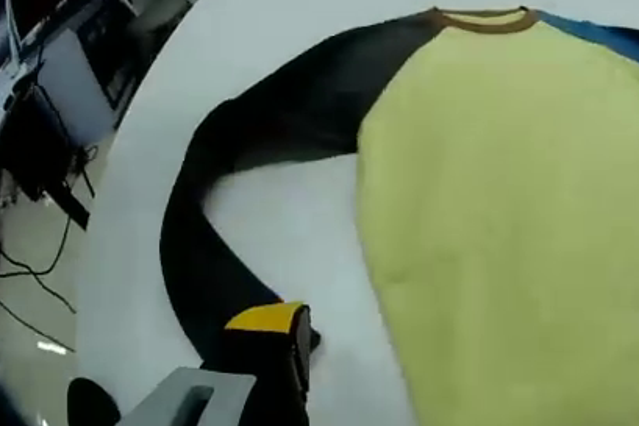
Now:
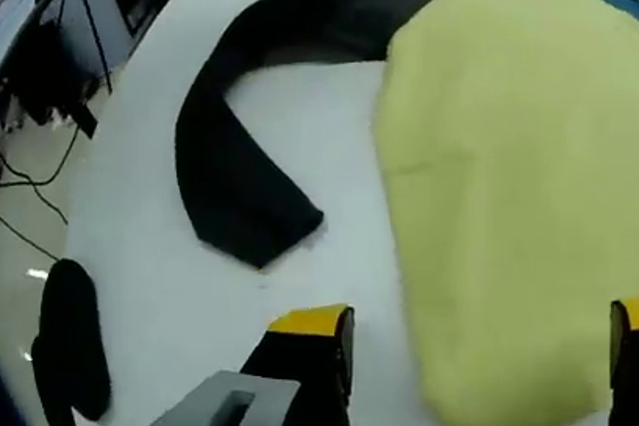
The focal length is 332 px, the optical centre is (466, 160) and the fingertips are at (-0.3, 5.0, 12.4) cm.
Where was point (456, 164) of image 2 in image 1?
[447, 256]
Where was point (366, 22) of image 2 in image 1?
[335, 107]
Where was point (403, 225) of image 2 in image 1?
[402, 334]
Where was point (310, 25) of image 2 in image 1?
[276, 123]
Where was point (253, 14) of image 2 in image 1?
[216, 123]
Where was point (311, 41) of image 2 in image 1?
[281, 139]
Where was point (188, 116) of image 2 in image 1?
[169, 234]
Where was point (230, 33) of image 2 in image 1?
[195, 146]
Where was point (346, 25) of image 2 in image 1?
[315, 114]
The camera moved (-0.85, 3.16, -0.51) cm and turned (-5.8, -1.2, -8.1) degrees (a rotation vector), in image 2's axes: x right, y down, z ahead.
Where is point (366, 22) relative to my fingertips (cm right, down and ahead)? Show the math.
Same point in image 1: (335, 107)
Lens distortion: too large to triangulate
Depth by eye ≈ 23.4 cm
Right of the camera ≈ -7.8 cm
Down from the camera ≈ -10.7 cm
Offset = (right, down, depth) - fingertips = (-7.8, -10.7, 23.4) - (-0.3, 5.0, 12.4) = (-7.5, -15.7, 11.0) cm
Is that point where the fingertips would close? no
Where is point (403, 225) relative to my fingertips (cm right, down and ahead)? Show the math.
Same point in image 1: (402, 334)
Lens distortion: too large to triangulate
Depth by eye ≈ 16.2 cm
Right of the camera = (x - centre x) · depth / focal length = (403 - 466) · 16.2 / 332 = -3.1 cm
Down from the camera = (y - centre y) · depth / focal length = (225 - 160) · 16.2 / 332 = 3.2 cm
Offset = (right, down, depth) - fingertips = (-3.1, 3.2, 16.2) - (-0.3, 5.0, 12.4) = (-2.8, -1.8, 3.8) cm
Is that point where the fingertips would close? no
